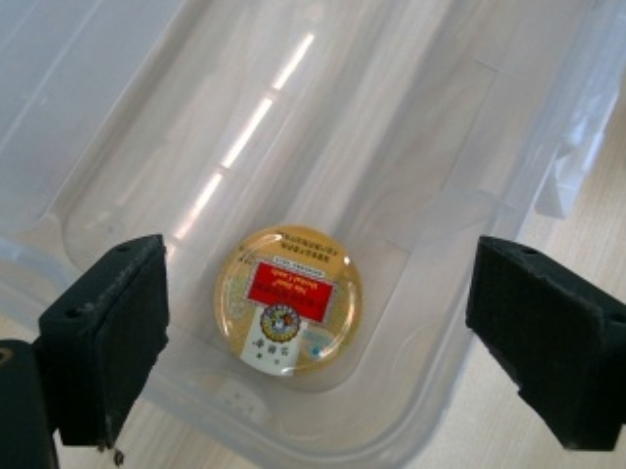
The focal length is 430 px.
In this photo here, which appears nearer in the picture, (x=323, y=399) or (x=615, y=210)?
(x=323, y=399)

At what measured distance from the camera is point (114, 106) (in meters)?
0.239

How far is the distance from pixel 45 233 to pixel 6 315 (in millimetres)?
47

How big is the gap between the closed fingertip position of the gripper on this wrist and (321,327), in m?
0.089

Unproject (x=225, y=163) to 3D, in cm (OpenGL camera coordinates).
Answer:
(-4.9, 4.0, -23.7)

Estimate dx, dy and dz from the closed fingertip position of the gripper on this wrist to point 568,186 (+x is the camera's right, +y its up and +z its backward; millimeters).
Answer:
(100, 27, -62)

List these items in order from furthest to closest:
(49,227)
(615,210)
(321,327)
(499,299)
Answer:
(615,210)
(49,227)
(321,327)
(499,299)

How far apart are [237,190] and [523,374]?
177 mm

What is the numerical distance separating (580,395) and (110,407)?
7.7 cm

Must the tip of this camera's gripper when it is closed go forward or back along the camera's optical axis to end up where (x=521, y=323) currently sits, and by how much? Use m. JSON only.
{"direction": "back", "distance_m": 0.027}

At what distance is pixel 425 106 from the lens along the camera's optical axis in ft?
0.826

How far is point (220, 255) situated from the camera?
226 millimetres

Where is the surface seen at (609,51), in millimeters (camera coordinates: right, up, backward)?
(94, 59, -142)

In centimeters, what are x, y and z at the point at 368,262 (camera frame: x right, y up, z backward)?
(2.9, -1.5, -23.1)

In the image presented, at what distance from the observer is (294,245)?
7.95 inches

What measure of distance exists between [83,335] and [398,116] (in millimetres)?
222

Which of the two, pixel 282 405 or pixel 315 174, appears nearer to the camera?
pixel 282 405

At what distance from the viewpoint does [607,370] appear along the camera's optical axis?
0.070 metres

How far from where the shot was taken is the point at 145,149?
9.25 inches

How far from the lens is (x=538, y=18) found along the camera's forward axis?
0.268m

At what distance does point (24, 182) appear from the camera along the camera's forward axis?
8.90 inches

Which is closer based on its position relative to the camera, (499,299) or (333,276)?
(499,299)

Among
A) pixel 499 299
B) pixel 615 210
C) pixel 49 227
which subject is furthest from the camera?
pixel 615 210

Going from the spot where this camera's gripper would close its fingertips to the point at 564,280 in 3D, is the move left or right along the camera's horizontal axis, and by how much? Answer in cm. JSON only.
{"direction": "right", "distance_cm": 4.5}

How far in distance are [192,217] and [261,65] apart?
0.100 metres

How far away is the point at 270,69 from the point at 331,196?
0.086 metres

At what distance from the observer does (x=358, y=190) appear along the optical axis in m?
0.238
